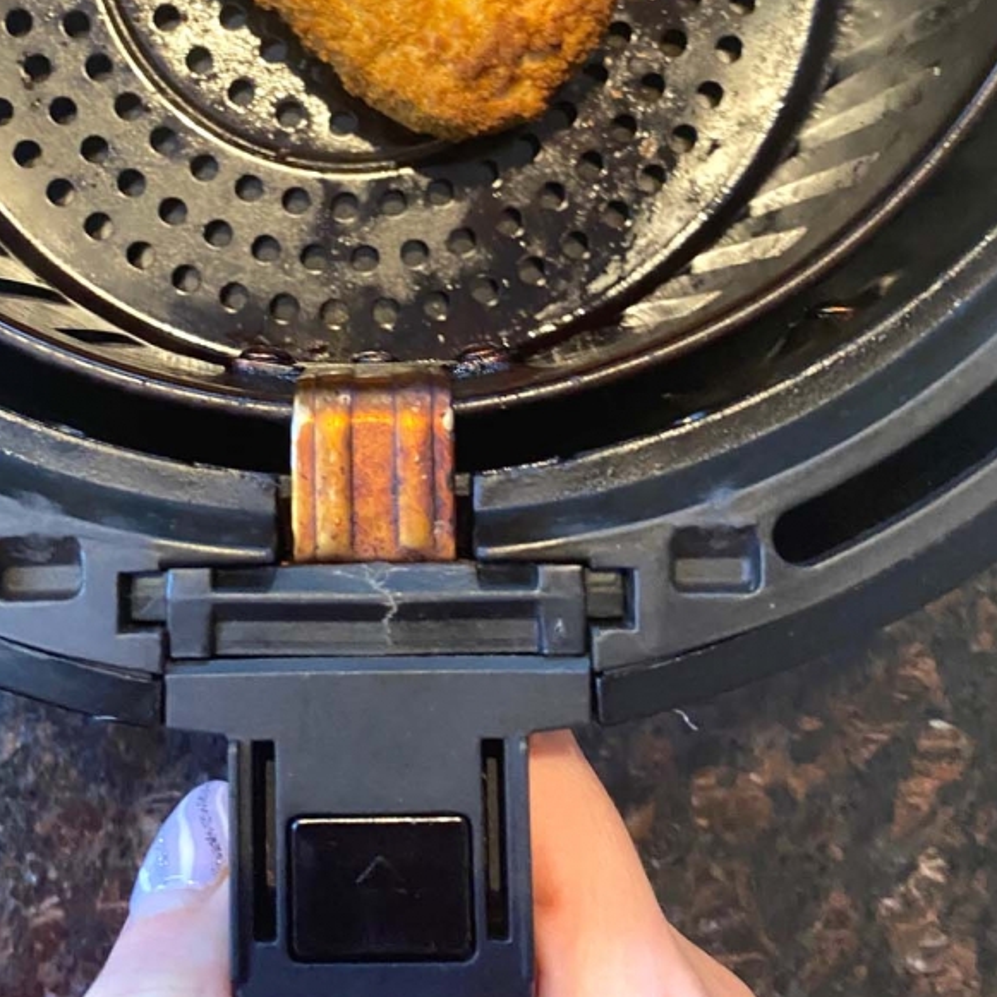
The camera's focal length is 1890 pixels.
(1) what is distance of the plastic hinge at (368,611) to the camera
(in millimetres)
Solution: Looks like 242 millimetres.
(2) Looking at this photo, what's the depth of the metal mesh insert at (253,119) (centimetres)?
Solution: It's roughly 34.6 centimetres from the lens.
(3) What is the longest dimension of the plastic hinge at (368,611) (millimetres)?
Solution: It's 58 millimetres long.
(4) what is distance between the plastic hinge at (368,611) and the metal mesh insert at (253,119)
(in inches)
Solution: I get 5.0 inches.
